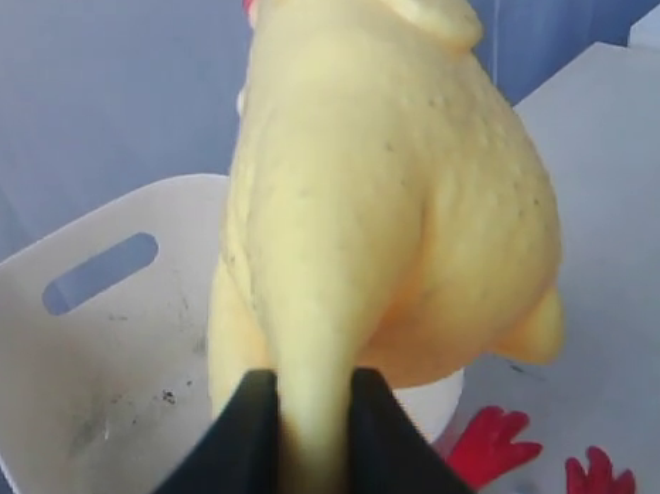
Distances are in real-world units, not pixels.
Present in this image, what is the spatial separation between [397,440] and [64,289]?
383 millimetres

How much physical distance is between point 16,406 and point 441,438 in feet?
0.76

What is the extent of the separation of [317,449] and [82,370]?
37.7 centimetres

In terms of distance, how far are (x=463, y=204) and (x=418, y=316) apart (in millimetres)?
24

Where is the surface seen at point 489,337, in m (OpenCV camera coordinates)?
(0.033, 0.019, 0.149)

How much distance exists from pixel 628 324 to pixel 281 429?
1.434 ft

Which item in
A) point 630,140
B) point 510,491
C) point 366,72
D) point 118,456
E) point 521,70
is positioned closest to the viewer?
point 366,72

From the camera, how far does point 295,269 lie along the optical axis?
0.11 meters

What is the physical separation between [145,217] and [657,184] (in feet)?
1.39

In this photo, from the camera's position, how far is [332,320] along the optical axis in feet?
0.36

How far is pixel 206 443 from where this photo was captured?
0.295ft

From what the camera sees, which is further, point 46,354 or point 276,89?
point 46,354

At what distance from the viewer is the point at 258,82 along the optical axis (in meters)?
0.15

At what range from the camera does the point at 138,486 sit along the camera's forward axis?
0.43 meters

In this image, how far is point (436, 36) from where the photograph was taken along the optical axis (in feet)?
0.51

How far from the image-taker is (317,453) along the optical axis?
0.328 feet

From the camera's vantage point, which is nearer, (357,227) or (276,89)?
(357,227)

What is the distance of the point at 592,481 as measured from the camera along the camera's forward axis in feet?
0.88

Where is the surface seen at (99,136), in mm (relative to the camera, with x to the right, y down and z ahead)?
(-168, -80, 502)

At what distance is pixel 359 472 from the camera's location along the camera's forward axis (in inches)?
3.67

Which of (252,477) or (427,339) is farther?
(427,339)

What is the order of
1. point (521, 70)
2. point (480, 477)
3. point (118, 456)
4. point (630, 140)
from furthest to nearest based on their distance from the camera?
point (521, 70), point (630, 140), point (118, 456), point (480, 477)

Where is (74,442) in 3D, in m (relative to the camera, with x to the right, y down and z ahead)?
(-0.164, 0.125, 0.447)
